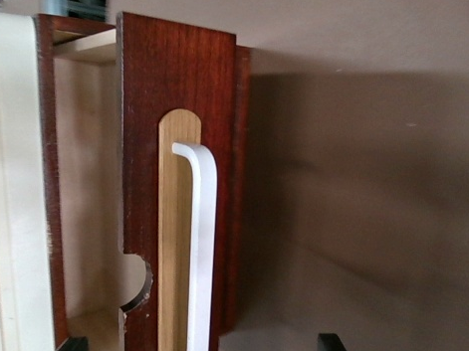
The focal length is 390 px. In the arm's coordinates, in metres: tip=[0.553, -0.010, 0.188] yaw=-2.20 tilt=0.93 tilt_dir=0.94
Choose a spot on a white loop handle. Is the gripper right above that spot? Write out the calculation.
White loop handle: pixel (200, 253)
Going straight down, the gripper lands at: (419, 244)
Error right in the picture ≈ -0.062 m
Error up in the picture ≈ 0.007 m, ignoring height (the point only appears below the landing spot because of the viewpoint)
Picture right, in the arm's axes = (cos(yaw), sin(yaw)) = (cos(-2.20), sin(-2.20)) = (-0.589, -0.808)
Picture up, in the arm's axes = (-sin(yaw), cos(yaw)) = (0.808, -0.589)
Move = error right * picture right + error up * picture up = -0.062 * (-0.589, -0.808) + 0.007 * (0.808, -0.589) = (0.042, 0.046) m
Target = tip + move = (0.553, -0.010) + (0.042, 0.046) = (0.595, 0.036) m
Length of the move = sqrt(0.042^2 + 0.046^2) = 0.062 m
Lined up (within 0.02 m)? 0.062 >= 0.02, so no
